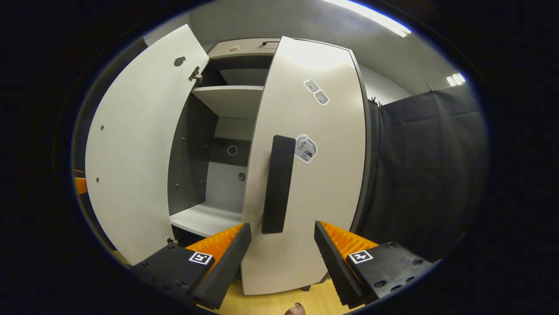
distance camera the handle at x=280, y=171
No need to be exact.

17cm

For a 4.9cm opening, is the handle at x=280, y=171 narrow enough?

Yes

